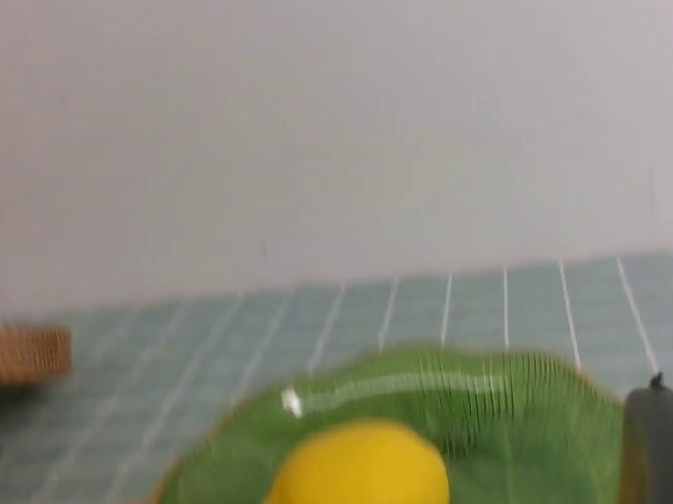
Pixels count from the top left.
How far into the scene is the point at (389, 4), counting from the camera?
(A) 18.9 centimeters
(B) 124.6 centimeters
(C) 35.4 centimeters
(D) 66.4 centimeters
D
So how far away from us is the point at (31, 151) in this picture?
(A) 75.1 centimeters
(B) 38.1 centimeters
A
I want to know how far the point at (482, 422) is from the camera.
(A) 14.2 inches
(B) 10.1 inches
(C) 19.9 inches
C
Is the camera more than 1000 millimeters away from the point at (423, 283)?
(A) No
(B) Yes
A
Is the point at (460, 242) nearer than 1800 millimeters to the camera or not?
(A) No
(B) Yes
B
